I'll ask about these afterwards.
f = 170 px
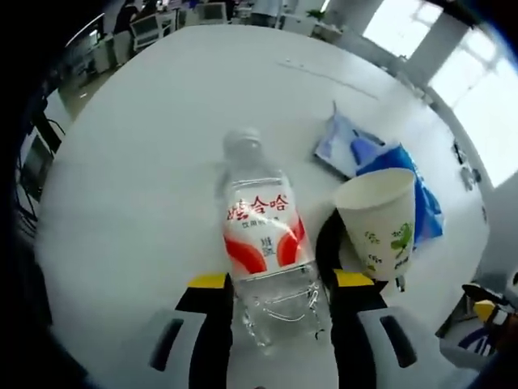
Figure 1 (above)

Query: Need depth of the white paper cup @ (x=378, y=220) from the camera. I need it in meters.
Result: Approximately 0.092 m
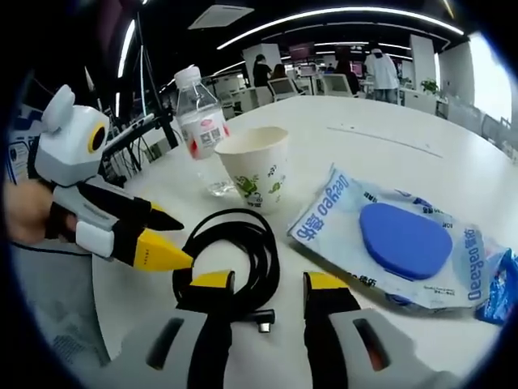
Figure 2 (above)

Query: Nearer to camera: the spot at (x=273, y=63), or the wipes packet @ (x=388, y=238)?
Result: The wipes packet @ (x=388, y=238)
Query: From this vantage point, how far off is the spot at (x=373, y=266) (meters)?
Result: Approximately 0.110 m
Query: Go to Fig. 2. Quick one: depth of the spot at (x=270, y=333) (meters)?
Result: Approximately 0.094 m
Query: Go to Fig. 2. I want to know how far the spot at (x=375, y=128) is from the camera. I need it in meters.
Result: Approximately 0.341 m
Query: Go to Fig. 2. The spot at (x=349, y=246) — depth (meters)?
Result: Approximately 0.131 m
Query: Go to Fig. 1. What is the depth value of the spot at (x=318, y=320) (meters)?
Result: Approximately 0.122 m
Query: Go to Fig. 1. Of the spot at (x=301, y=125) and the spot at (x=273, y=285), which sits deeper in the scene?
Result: The spot at (x=301, y=125)
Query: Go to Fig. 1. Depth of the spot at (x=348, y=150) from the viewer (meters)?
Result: Approximately 0.206 m
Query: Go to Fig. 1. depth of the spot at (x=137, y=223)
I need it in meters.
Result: Approximately 0.117 m
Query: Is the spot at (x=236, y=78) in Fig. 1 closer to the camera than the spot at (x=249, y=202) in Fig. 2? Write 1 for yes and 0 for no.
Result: 0
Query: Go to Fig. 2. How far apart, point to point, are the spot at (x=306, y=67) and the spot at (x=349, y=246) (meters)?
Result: Approximately 3.652 m
